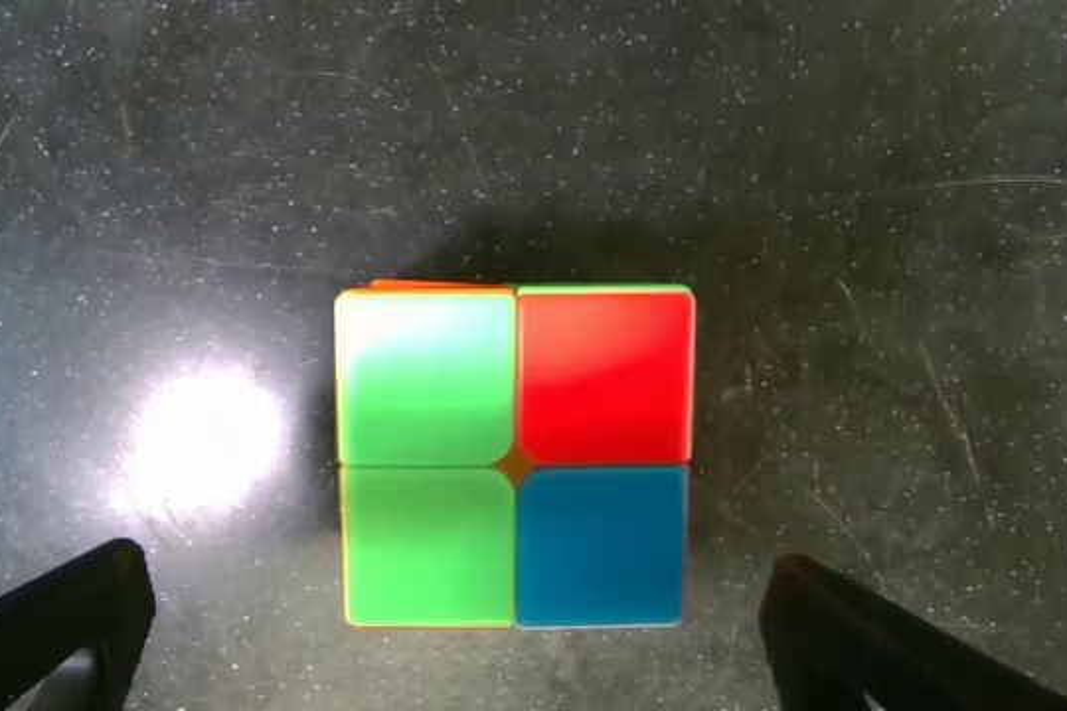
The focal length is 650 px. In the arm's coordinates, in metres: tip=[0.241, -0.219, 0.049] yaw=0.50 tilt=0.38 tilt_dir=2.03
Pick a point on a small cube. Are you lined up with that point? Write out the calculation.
Small cube: pixel (514, 453)
Spot straight below the gripper: (459, 560)
Gap right in the picture ≈ 0.007 m
Gap up in the picture ≈ 0.018 m
Picture right, in the arm's axes = (cos(yaw), sin(yaw)) = (cos(0.50), sin(0.50)) = (0.878, 0.479)
Picture up, in the arm's axes = (-sin(yaw), cos(yaw)) = (-0.479, 0.878)
Move = gap right × picture right + gap up × picture up = 0.007 × (0.878, 0.479) + 0.018 × (-0.479, 0.878) = (-0.002, 0.019) m
Target = tip + move = (0.241, -0.219) + (-0.002, 0.019) = (0.239, -0.200) m
Distance to move = √((-0.002)² + 0.019²) = 0.019 m
Lined up (within 0.02 m)? 0.019 < 0.02, so yes
